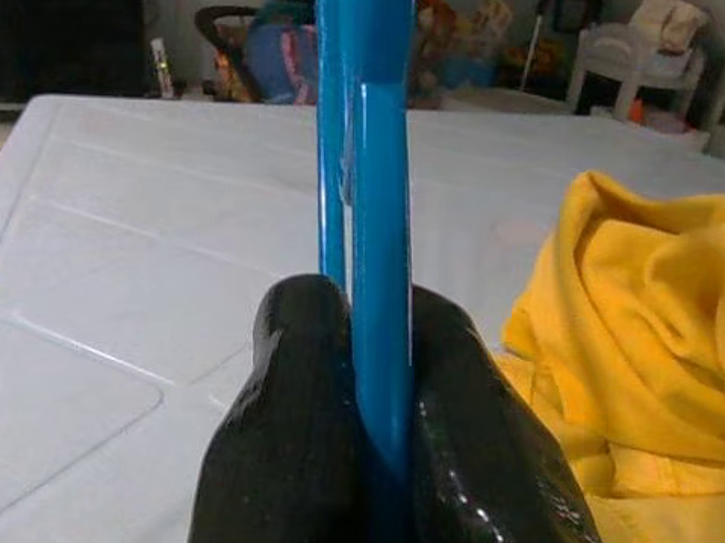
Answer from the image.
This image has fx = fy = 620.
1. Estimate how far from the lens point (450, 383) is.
2.7 in
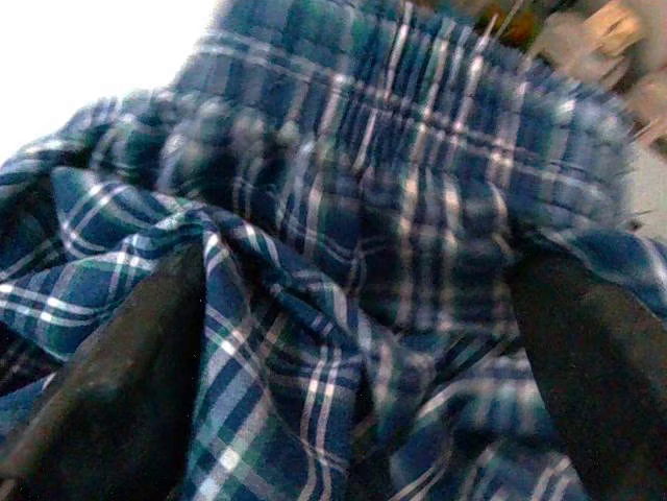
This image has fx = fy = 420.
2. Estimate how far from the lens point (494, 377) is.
3.8 in
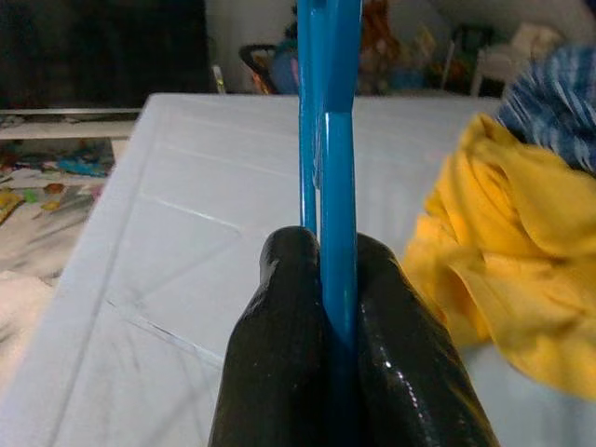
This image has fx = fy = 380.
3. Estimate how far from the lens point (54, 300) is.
8.5 in
